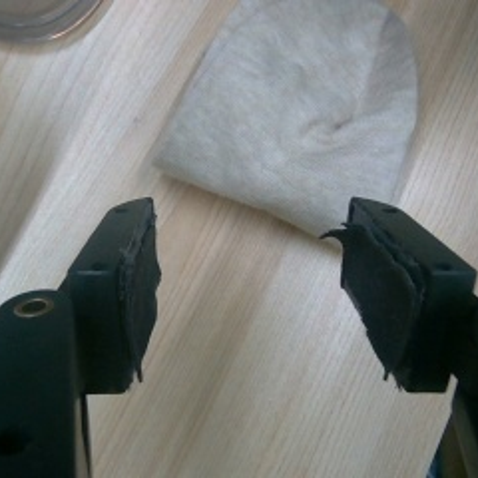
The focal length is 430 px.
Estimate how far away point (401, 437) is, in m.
0.160
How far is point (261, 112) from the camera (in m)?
0.150
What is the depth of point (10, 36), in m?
0.174
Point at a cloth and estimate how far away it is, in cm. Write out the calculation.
Position in the image: (287, 134)
Endpoints: (204, 60), (407, 143)
Size in pixels = sqrt((407 - 204)^2 + (143 - 60)^2) = 219 px
Physical size: about 8.0 cm
Distance from the camera = focal length * physical size / size in pixels = 430 * 8.0 / 219 = 15.7 cm
